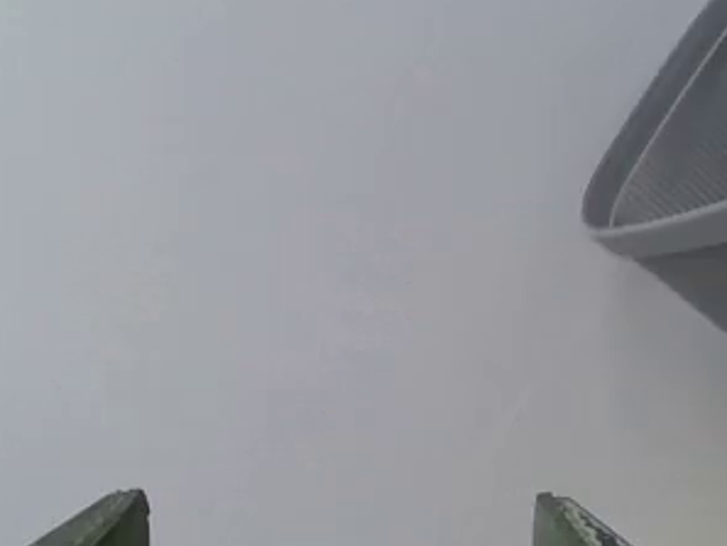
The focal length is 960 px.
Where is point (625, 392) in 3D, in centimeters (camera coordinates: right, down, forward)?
(16.1, 7.4, 57.7)

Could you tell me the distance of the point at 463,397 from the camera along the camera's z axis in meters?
0.564

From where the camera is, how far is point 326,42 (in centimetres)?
54.3

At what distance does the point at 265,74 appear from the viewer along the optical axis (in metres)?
0.539

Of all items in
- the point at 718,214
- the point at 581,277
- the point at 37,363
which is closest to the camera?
the point at 718,214

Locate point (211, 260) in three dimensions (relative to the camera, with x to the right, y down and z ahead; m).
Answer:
(-0.085, -0.006, 0.540)

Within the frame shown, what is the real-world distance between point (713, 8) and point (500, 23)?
0.128m

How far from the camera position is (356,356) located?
55.4cm

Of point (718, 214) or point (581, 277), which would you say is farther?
point (581, 277)

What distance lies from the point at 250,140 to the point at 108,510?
42.2 centimetres

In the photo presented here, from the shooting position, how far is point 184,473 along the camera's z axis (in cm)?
54.3

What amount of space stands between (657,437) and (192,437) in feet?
0.928

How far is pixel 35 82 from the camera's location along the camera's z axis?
0.520 meters

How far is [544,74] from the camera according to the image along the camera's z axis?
1.838 ft

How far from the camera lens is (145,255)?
53.4 cm

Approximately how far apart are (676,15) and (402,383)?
0.269m

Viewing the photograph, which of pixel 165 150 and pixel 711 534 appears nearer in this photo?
pixel 165 150

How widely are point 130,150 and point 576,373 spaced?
0.288 metres

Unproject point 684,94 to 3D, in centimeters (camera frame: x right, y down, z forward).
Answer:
(18.7, -10.3, 55.9)

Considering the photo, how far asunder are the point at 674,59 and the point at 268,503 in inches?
13.80

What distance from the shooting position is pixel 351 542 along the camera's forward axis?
559mm

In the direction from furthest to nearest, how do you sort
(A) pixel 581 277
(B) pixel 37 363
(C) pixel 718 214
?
(A) pixel 581 277
(B) pixel 37 363
(C) pixel 718 214
